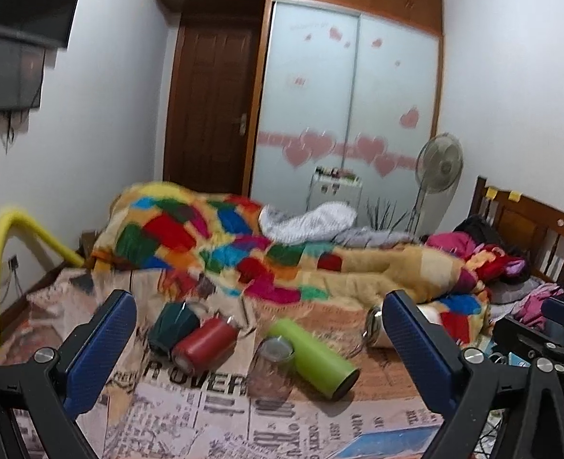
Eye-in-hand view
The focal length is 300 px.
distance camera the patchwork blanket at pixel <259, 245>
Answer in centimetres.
102.9cm.
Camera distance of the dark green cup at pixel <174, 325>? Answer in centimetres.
43.7cm.
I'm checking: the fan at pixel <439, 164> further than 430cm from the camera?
Nope.
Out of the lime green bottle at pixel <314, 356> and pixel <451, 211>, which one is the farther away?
Pixel <451, 211>.
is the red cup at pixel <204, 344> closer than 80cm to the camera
Yep.
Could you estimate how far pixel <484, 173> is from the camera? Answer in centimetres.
158.5cm.
